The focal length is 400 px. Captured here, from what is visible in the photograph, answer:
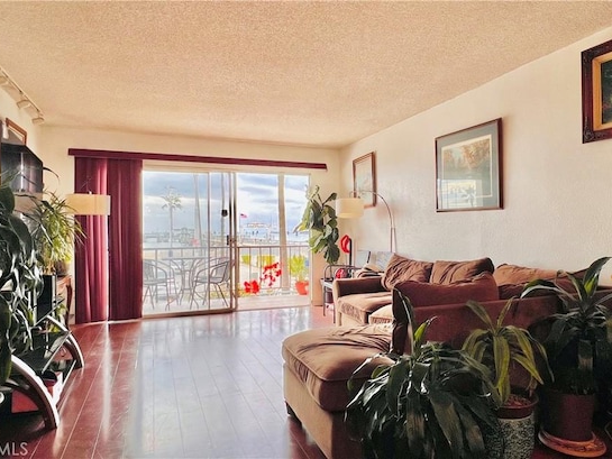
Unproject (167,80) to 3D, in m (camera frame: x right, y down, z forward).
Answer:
(-1.13, -1.22, 3.33)

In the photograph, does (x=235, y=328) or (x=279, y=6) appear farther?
(x=235, y=328)

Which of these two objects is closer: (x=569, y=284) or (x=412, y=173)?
(x=569, y=284)

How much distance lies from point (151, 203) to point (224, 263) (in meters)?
1.26

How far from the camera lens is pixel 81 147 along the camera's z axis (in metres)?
5.02

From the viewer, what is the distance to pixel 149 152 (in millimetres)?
5281

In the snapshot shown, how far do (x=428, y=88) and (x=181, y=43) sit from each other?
209 centimetres

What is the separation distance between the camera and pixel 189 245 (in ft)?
18.4

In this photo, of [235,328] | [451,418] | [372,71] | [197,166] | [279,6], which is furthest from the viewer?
[197,166]

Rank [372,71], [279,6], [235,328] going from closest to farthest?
1. [279,6]
2. [372,71]
3. [235,328]

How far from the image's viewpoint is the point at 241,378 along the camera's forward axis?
10.0ft

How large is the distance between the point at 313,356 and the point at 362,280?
2309 millimetres

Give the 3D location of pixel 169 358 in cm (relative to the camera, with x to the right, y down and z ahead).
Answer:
(-121, 114, 360)

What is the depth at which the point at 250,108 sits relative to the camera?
4.11 meters

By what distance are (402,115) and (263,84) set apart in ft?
5.66

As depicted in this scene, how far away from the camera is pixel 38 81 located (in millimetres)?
3437

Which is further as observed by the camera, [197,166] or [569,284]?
[197,166]

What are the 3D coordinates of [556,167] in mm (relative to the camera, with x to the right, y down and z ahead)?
(1822, -449, 2821)

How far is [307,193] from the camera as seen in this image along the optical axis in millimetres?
6201

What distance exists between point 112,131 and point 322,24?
3719 millimetres

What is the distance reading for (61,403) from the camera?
2.71 m

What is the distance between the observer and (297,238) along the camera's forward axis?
647 cm

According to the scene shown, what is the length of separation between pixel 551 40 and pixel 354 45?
4.37 ft
